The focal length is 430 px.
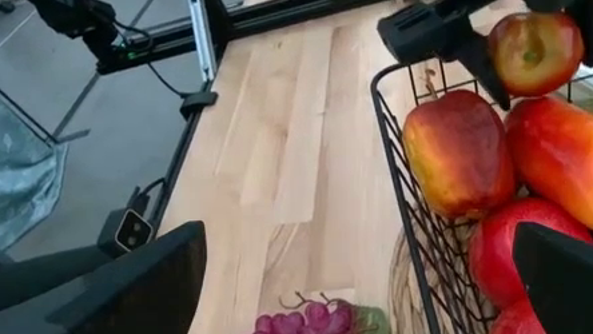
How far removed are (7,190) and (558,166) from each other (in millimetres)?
2401

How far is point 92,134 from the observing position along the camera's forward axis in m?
2.441

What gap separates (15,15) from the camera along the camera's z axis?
4.545 meters

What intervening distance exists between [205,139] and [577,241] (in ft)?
1.809

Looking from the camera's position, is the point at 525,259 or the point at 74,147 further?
the point at 74,147

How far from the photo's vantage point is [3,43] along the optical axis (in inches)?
158.70

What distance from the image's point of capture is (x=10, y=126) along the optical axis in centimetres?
224.1

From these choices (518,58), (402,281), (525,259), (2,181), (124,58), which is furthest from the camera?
(2,181)

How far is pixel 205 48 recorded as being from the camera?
2.329 feet

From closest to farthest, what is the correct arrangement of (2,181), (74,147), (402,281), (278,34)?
(402,281) < (278,34) < (2,181) < (74,147)

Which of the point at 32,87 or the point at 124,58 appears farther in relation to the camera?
the point at 32,87

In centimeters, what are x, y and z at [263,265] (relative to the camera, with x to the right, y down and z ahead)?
(-3.1, 9.7, 42.9)

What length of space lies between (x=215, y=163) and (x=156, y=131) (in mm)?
1773

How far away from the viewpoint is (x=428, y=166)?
10.75 inches

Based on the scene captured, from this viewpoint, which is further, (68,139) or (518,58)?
(68,139)

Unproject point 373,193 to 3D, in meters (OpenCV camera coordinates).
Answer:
(0.079, 0.027, 0.438)

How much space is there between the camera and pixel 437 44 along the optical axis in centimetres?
26.2

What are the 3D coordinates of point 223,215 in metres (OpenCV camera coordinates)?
(-0.081, 0.055, 0.493)

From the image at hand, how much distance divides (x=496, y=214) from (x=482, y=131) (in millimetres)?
55

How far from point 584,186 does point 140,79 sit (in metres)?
2.715

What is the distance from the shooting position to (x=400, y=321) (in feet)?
1.099

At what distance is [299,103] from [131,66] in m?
0.430

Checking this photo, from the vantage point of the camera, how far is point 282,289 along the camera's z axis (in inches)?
15.83
